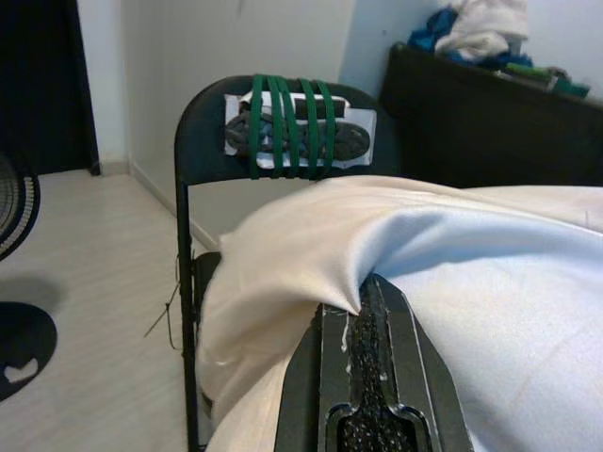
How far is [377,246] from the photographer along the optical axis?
9.8 cm

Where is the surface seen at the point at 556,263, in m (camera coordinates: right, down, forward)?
(0.074, 0.011, 0.114)

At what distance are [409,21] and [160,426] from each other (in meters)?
1.060

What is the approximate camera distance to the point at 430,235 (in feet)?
0.346

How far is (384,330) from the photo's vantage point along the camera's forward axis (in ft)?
0.261

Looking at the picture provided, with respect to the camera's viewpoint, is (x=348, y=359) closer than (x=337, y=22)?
Yes

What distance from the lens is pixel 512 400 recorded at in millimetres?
79

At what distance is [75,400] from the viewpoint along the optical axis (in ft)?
2.892

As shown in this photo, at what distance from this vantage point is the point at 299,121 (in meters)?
0.649

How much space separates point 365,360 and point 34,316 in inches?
46.76

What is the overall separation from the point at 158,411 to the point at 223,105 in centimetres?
71.8

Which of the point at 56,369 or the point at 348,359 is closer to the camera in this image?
the point at 348,359

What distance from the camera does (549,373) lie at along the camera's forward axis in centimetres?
8.2

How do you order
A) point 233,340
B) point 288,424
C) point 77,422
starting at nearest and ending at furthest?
point 288,424, point 233,340, point 77,422

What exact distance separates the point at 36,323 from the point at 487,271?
1.173 m

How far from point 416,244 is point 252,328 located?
0.058 meters

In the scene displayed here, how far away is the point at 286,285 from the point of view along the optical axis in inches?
4.00

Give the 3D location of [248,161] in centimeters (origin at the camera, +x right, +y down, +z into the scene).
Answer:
(-9.9, -11.1, 65.7)

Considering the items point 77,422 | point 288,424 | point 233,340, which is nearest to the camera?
point 288,424

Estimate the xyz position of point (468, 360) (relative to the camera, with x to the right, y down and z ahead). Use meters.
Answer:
(0.036, 0.030, 0.086)

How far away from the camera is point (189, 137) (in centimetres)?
62.5

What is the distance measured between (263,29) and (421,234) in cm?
89.8

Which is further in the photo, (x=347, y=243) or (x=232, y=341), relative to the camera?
(x=232, y=341)
